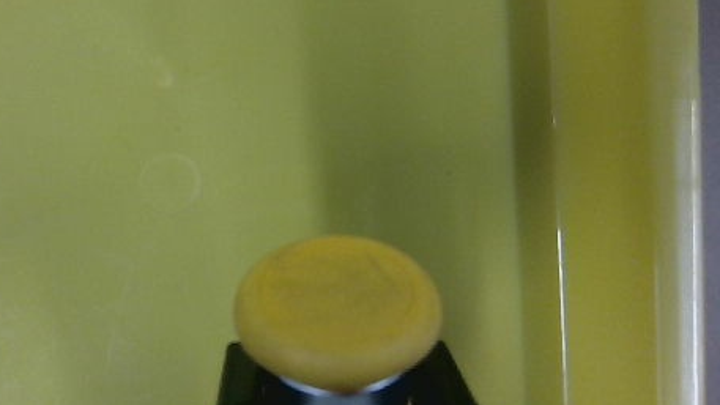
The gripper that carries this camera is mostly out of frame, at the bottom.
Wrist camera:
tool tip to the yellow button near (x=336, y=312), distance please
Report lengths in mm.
32 mm.
